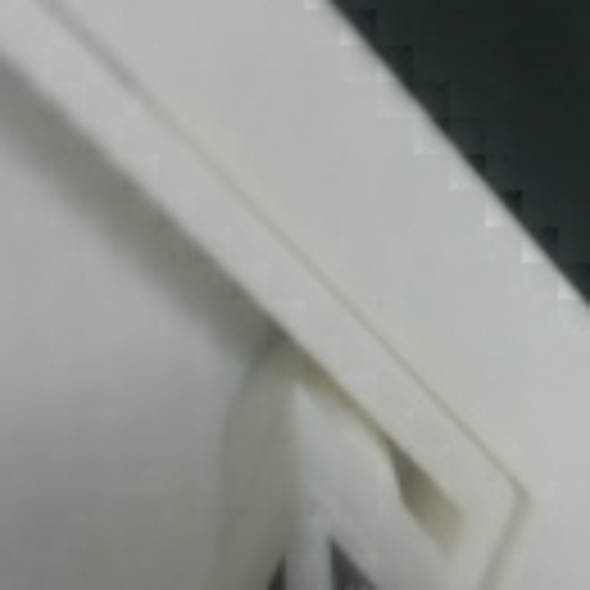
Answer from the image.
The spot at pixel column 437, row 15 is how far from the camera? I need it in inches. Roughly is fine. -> 5 in.
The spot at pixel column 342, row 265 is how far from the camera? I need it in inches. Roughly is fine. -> 4 in.
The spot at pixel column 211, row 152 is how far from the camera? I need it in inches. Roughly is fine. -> 4 in.
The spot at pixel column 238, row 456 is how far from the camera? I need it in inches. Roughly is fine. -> 5 in.
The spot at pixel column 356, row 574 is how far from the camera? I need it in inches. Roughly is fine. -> 3 in.
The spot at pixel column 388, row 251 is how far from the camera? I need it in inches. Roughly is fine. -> 4 in.
